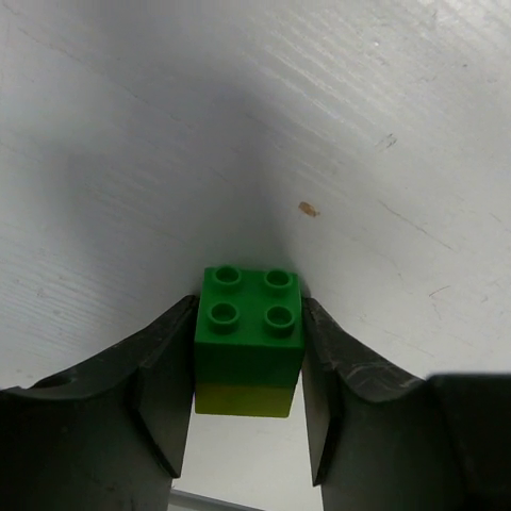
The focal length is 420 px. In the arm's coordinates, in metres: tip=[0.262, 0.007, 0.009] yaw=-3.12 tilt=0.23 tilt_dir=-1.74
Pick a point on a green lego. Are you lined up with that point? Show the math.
Green lego: at (249, 335)
Spot straight below the gripper: (249, 306)
Offset right in the picture ~ 0.000 m
Offset up in the picture ~ 0.012 m (measured in the arm's xy plane; from this camera angle, the point appears below the landing spot)
Picture right, in the arm's axes = (cos(yaw), sin(yaw)) = (cos(-3.12), sin(-3.12)) = (-1.000, -0.022)
Picture up, in the arm's axes = (-sin(yaw), cos(yaw)) = (0.022, -1.000)
Move = offset right * picture right + offset up * picture up = 0.000 * (-1.000, -0.022) + 0.012 * (0.022, -1.000) = (0.000, -0.012) m
New position = tip + move = (0.262, 0.007) + (0.000, -0.012) = (0.262, -0.005) m
Length of the move = sqrt(0.000**2 + (-0.012)**2) = 0.012 m
Lined up (within 0.02 m)? 0.012 < 0.02, so yes
